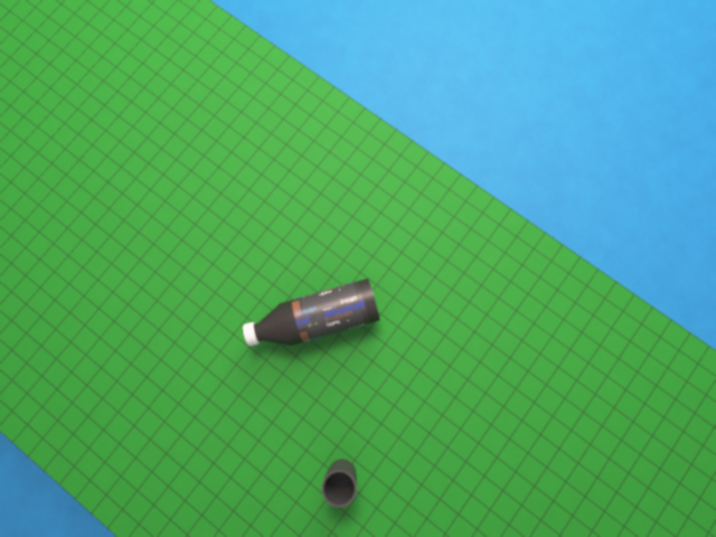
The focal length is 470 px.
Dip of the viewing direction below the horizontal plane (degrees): 80
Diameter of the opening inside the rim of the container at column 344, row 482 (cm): 3.8
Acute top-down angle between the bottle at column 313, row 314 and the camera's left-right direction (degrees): 16
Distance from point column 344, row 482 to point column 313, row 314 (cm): 23.3
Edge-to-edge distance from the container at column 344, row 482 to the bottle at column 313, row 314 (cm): 16.4
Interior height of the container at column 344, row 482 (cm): 6.2
